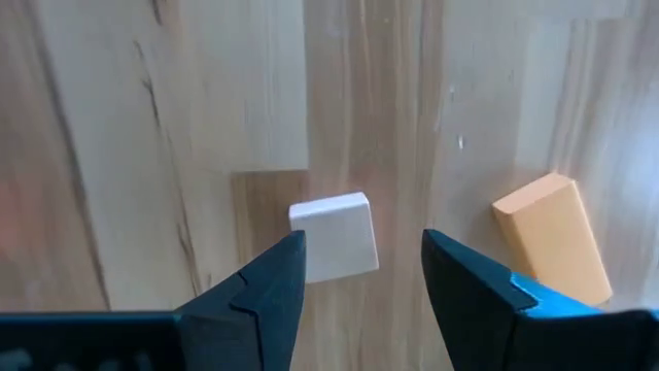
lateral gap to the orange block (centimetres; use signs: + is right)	+8
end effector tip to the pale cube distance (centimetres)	3
